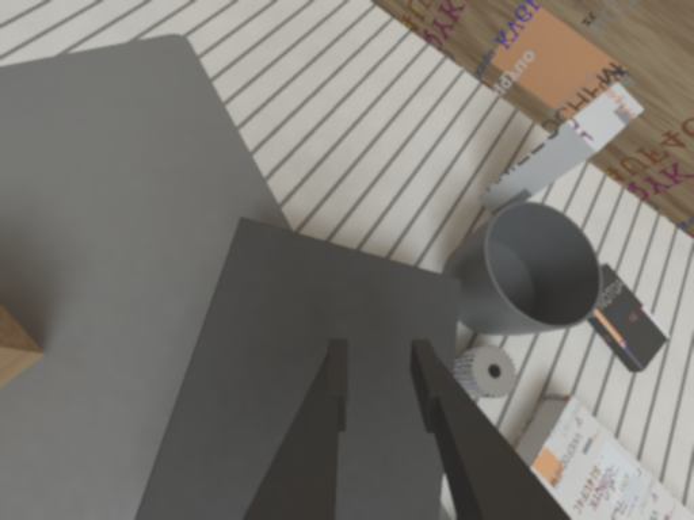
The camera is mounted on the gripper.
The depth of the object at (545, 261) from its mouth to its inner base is 0.04 meters.
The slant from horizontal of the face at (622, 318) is 0 degrees.
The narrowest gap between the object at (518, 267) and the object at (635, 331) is 0.03 meters.
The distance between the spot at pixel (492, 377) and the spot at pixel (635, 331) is 0.11 meters.
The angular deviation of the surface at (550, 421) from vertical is 5 degrees.
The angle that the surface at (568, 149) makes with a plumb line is 0 degrees.
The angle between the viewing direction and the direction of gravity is 23 degrees.
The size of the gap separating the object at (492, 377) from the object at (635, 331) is 0.07 meters.
